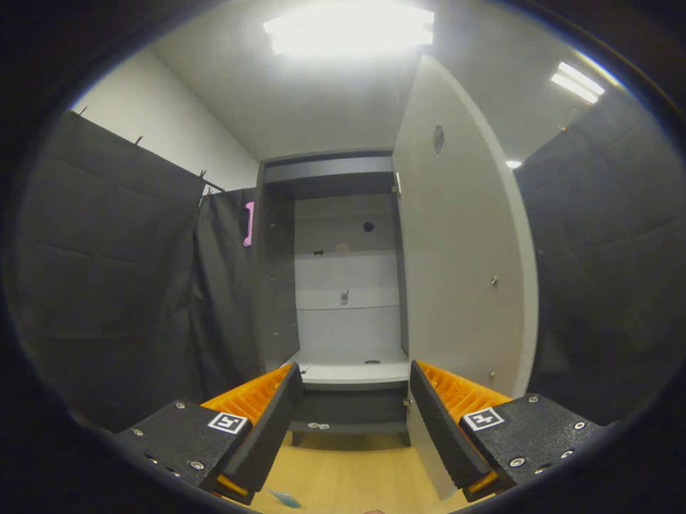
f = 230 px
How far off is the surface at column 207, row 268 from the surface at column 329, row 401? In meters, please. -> ~0.958 meters
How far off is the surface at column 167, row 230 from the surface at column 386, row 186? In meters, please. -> ~1.114 meters
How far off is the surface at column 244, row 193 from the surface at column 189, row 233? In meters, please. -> ~0.456 meters
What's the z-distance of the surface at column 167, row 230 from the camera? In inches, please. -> About 38.9 inches.
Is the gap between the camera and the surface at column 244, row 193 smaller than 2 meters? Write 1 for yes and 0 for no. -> 1
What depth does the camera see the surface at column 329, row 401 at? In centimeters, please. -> The camera is 60.7 centimeters from the surface at column 329, row 401.
